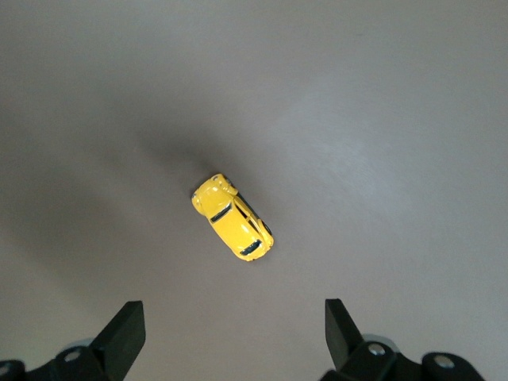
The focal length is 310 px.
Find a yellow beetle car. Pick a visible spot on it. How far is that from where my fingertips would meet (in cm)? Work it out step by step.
Where the fingertips would meet: pixel (235, 303), depth ~ 16.4 cm
Yellow beetle car: pixel (217, 200), depth ~ 31.6 cm
Forward = object depth - fingertip depth = 31.6 - 16.4 = 15.2 cm
Right of the fingertips ~ -2.8 cm
Down from the fingertips ~ -5.1 cm
Total distance = sqrt(forward**2 + right**2 + down**2) = sqrt(15.2**2 + (-2.8)**2 + (-5.1)**2) = 16.3 cm
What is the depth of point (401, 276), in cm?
35.0
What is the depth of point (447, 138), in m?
0.320
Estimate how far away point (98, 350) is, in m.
0.112
